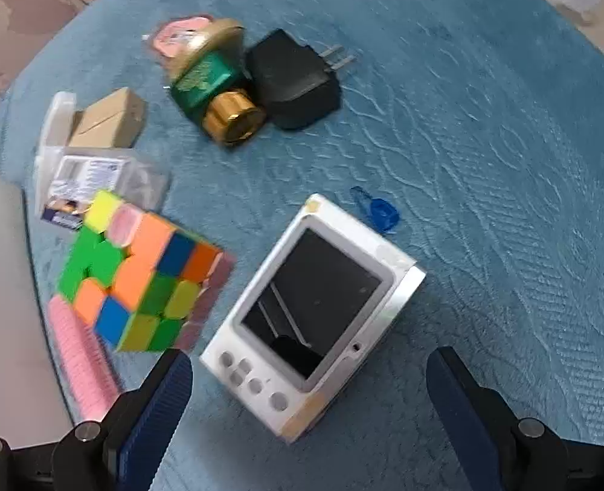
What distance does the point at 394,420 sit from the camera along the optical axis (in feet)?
0.468

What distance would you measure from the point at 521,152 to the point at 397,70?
0.079 m

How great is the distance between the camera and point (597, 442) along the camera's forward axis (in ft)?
0.358

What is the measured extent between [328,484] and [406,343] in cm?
7.4

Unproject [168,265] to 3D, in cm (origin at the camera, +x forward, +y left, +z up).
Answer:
(14.2, 5.3, -0.8)

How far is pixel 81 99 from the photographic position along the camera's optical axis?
27.4 centimetres

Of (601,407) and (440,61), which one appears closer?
(601,407)

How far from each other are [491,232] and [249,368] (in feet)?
0.393

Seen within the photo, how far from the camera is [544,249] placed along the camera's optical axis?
0.140m

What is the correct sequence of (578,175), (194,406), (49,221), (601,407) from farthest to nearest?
(49,221)
(194,406)
(578,175)
(601,407)

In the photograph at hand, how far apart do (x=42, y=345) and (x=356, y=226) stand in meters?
0.232

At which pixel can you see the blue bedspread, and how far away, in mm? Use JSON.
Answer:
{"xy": [516, 142], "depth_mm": 154}

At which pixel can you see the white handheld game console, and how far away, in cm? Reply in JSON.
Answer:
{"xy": [314, 310], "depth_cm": 14.5}

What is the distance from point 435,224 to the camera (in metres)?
0.158

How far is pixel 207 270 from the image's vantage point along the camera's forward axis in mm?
165

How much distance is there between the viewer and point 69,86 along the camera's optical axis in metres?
0.290

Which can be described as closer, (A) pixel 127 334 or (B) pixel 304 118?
(A) pixel 127 334

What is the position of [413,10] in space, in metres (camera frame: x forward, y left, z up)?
(0.189, -0.067, 0.145)

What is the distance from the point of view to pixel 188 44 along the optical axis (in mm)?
175
